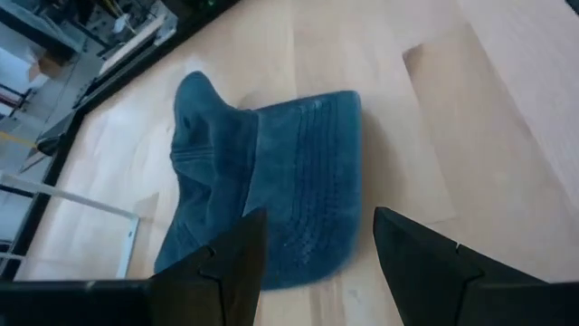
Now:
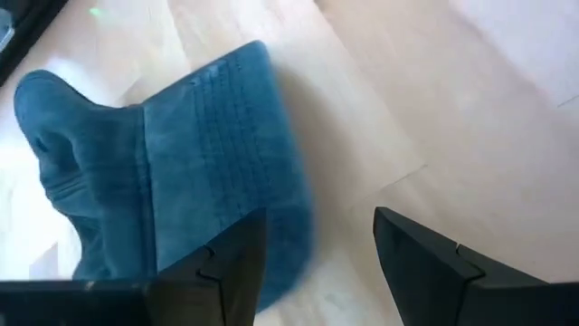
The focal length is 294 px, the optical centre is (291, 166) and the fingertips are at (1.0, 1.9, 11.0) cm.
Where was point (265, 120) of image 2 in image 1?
[346, 151]
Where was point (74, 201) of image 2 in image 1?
[190, 165]
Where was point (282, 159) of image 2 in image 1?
[349, 180]
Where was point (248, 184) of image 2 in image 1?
[321, 190]
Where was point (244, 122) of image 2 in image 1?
[331, 148]
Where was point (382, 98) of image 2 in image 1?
[436, 155]
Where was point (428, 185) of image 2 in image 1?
[453, 232]
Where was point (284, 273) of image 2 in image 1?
[325, 263]
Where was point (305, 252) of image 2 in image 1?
[345, 250]
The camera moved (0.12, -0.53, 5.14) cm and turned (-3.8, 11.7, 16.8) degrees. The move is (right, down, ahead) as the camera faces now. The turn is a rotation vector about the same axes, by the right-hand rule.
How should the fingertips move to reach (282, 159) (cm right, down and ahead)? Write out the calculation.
In image 1: (349, 180)
Lens distortion: small
Without the rotation = (349, 180) rotated by (3.8, -11.7, -16.8) degrees = (288, 152)
Disparity in y = 152 - 159 = -7 px, too small to triangulate
Depth by eye: about 13.6 cm
Right of the camera = (x - centre x) * depth / focal length = (282 - 291) * 13.6 / 294 = -0.4 cm
Down from the camera = (y - centre y) * depth / focal length = (159 - 166) * 13.6 / 294 = -0.3 cm
From the fingertips = (right, down, depth) - fingertips = (-0.4, -0.3, 13.6) - (1.0, 1.9, 11.0) = (-1.4, -2.2, 2.6) cm
Is that point where the fingertips would close? no
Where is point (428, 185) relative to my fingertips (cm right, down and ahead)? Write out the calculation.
In image 1: (453, 232)
Lens distortion: small
Without the rotation = (453, 232) rotated by (3.8, -11.7, -16.8) degrees = (390, 171)
Disparity in x = 390 - 428 = -38 px
Pixels from centre = 390 - 291 = 99 px
Depth = (focal length * move right - pixels from centre * move ahead) / disparity = (294 * 0.12 - 99 * 5.14) / (-38) = (35.28 - 508.86) / (-38) = -473.58 / (-38) = 12.5 cm
Right of the camera = (x - centre x) * depth / focal length = (428 - 291) * 12.5 / 294 = 5.8 cm
Down from the camera = (y - centre y) * depth / focal length = (185 - 166) * 12.5 / 294 = 0.8 cm
From the fingertips = (right, down, depth) - fingertips = (5.8, 0.8, 12.5) - (1.0, 1.9, 11.0) = (4.8, -1.1, 1.5) cm
Is that point where the fingertips would close? no
